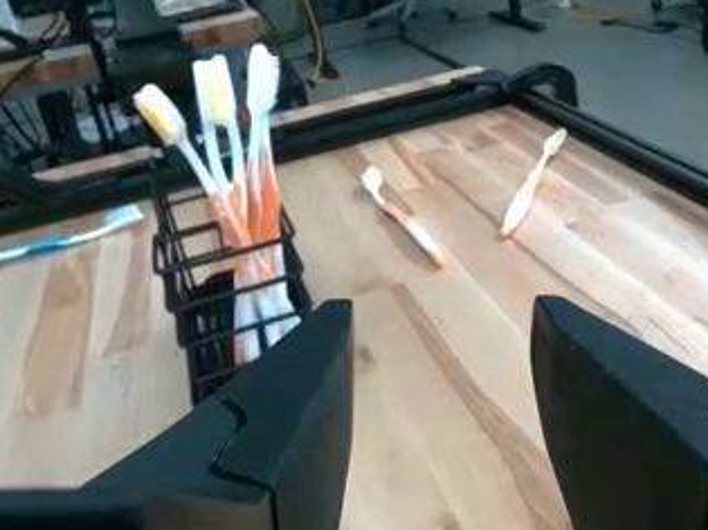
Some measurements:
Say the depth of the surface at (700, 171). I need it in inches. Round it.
Around 21 in.
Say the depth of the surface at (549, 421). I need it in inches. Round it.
Around 4 in.
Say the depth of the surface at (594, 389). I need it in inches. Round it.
Around 3 in.
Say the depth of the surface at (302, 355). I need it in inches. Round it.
Around 3 in.
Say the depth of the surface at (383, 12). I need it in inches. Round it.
Around 181 in.
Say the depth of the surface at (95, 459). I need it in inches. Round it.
Around 16 in.
